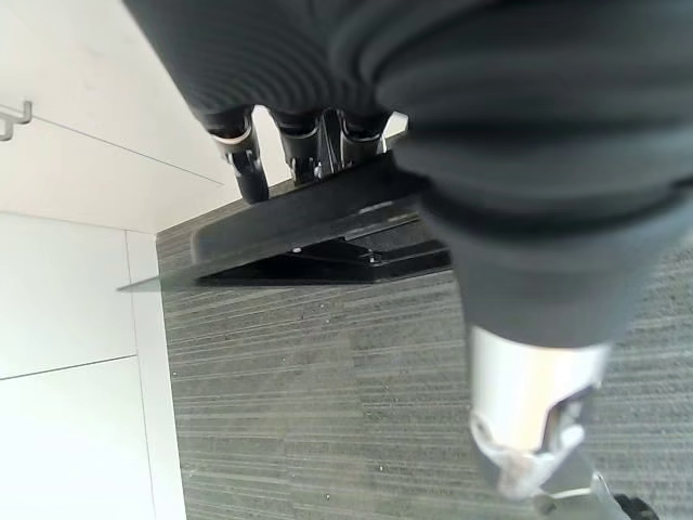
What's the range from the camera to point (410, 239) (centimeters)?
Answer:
Close to 22.1 centimeters.
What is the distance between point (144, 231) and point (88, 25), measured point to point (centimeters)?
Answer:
Approximately 76.2 centimeters.
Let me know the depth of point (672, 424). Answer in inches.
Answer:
It's about 19.9 inches away.
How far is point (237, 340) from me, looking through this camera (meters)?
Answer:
0.942 meters from the camera.
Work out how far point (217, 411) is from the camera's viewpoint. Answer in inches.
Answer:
Depth: 38.4 inches.
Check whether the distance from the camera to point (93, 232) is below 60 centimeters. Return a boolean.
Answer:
False
